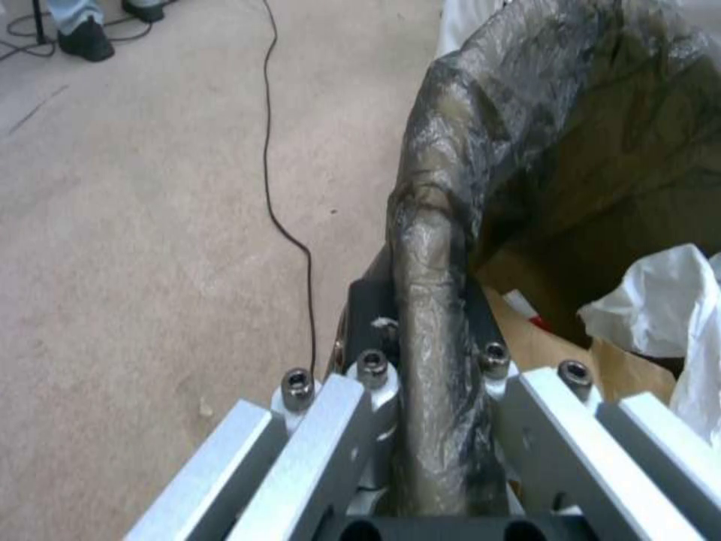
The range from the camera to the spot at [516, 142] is 5.8 in.
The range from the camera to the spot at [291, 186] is 32.8 in.
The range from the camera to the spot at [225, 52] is 48.0 in.
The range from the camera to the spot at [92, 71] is 45.4 in.
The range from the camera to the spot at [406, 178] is 4.9 in.
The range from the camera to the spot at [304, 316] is 25.2 in.
